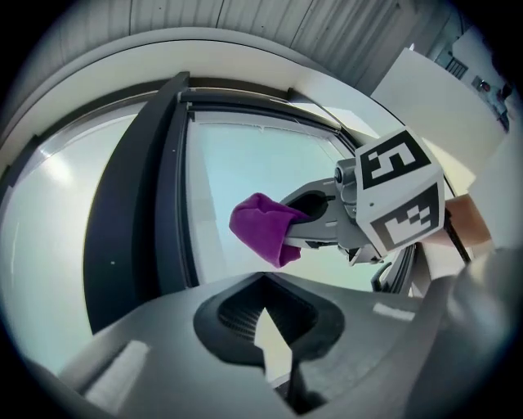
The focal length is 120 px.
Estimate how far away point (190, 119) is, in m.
0.34
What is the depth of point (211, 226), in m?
0.23
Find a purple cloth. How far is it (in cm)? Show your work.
Location: (262, 227)
Edges: (257, 253), (280, 204)
Span in pixels = sqrt((280 - 257)^2 + (253 - 204)^2) = 54 px
True span: about 7.1 cm
Depth = focal length * true span / span in pixels = 120 * 7.1 / 54 = 15.8 cm
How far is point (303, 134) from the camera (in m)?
0.59
